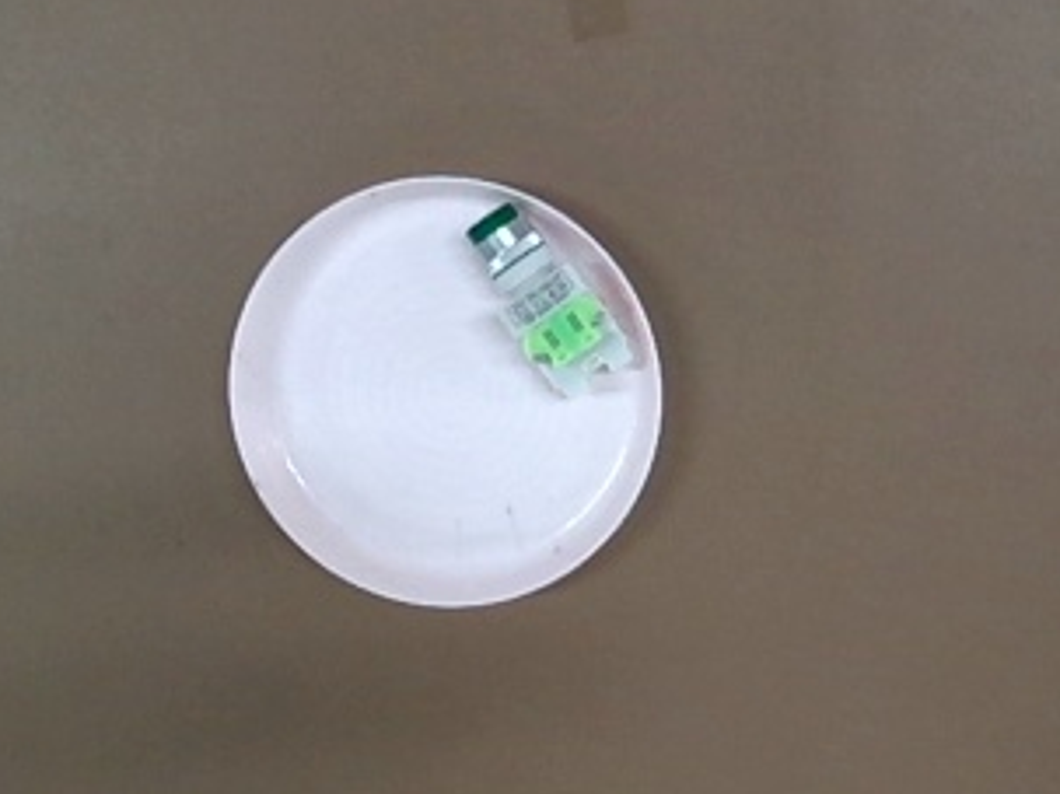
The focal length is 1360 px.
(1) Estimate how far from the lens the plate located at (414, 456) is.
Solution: It's 59.4cm away.
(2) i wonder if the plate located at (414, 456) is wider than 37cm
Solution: Nope
